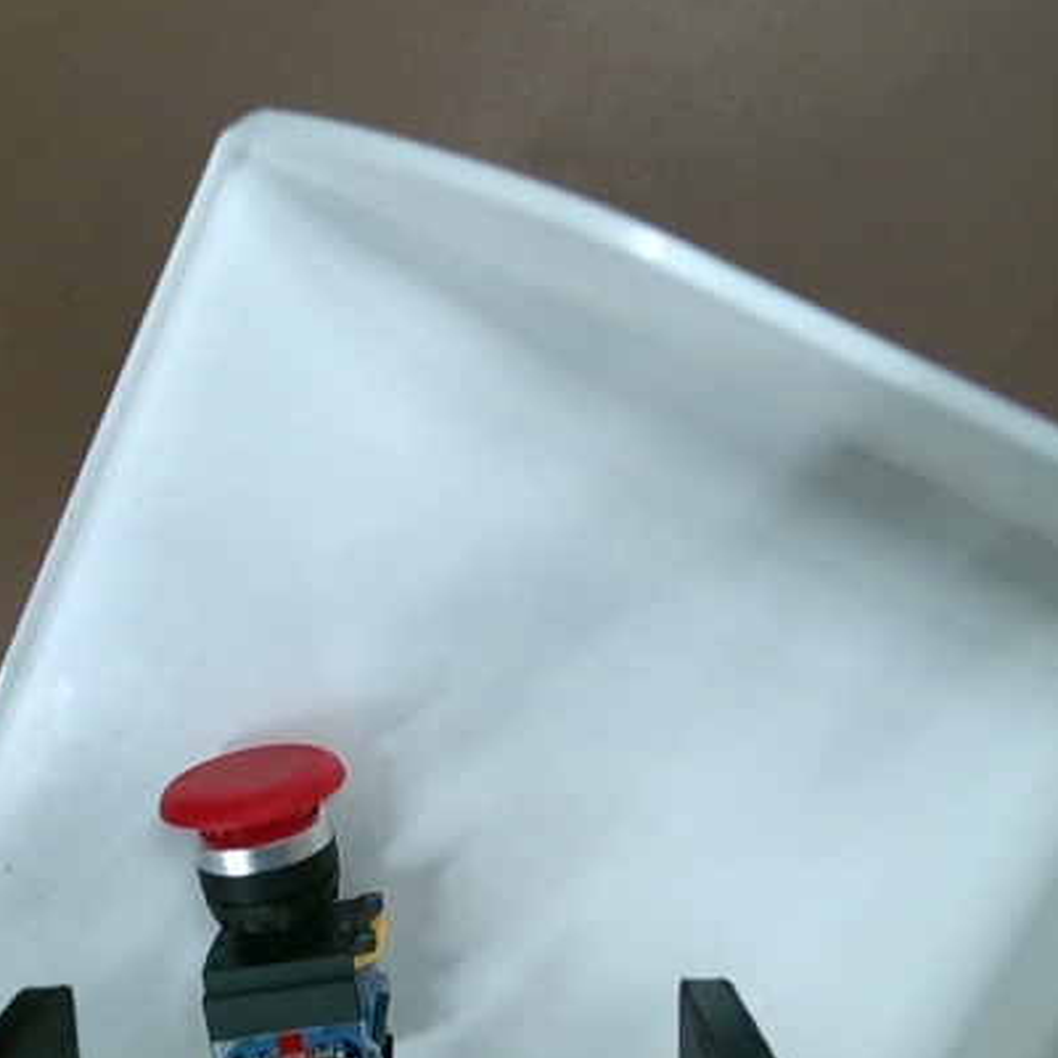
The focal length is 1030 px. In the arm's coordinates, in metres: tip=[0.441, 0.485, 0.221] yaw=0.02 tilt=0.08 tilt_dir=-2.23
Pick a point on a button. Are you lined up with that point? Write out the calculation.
Button: pixel (271, 921)
Going straight down, the gripper lands at: (411, 827)
Offset right in the picture ≈ -0.027 m
Offset up in the picture ≈ -0.008 m
Picture right, in the arm's axes = (cos(yaw), sin(yaw)) = (cos(0.02), sin(0.02)) = (1.000, 0.020)
Picture up, in the arm's axes = (-sin(yaw), cos(yaw)) = (-0.020, 1.000)
Move = offset right · picture right + offset up · picture up = -0.027 · (1.000, 0.020) + (-0.008) · (-0.020, 1.000) = (-0.027, -0.009) m
Target = tip + move = (0.441, 0.485) + (-0.027, -0.009) = (0.414, 0.476) m
Distance to move = √((-0.027)² + (-0.009)²) = 0.028 m
Lined up (within 0.02 m)? 0.028 ≥ 0.02, so no
